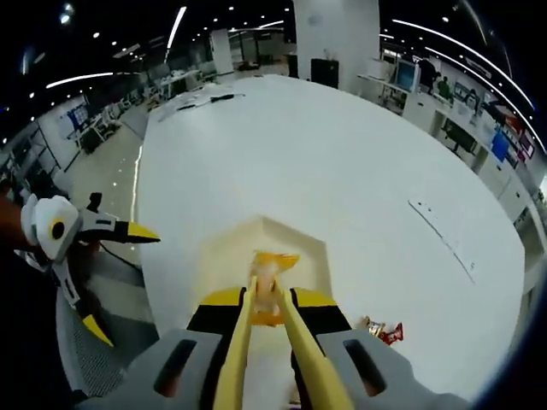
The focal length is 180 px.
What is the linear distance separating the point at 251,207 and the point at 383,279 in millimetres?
285

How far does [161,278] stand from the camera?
27.3cm

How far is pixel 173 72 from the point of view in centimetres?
372.9

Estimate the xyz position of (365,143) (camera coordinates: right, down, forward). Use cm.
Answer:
(30.7, -20.9, 49.8)

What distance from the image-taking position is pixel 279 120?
0.619 m

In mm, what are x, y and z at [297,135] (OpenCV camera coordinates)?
(88, -233, 536)

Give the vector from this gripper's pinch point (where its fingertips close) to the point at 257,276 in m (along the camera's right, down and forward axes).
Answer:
(-0.021, -0.003, 0.006)

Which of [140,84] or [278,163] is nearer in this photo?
[278,163]

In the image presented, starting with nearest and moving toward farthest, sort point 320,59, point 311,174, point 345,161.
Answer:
point 311,174
point 345,161
point 320,59

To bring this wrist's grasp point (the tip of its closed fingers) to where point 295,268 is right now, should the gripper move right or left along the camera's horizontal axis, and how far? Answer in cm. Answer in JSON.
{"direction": "right", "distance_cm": 2.8}

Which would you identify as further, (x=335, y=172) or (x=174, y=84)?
(x=174, y=84)

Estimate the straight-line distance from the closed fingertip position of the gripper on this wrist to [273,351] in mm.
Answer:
159

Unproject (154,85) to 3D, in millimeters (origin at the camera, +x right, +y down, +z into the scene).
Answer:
(-3748, -3989, 3932)

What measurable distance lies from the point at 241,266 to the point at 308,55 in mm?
3196

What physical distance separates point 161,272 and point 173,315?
87 mm

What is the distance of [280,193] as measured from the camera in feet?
1.250

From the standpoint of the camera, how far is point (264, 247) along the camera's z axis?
29.9 centimetres

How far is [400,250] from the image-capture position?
10.67 inches

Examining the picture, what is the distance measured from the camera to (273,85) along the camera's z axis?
103.7 centimetres

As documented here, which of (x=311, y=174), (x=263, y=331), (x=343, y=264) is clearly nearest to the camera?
(x=263, y=331)

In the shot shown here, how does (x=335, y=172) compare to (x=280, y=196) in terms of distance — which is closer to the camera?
(x=280, y=196)

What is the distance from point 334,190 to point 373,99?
2846 millimetres

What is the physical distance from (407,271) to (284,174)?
1.110 feet

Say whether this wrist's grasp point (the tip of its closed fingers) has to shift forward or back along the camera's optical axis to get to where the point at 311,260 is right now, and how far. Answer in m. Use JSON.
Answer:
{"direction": "forward", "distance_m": 0.147}

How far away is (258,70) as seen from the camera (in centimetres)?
447.1

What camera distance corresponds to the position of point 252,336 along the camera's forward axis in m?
0.208

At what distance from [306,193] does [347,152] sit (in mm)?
215
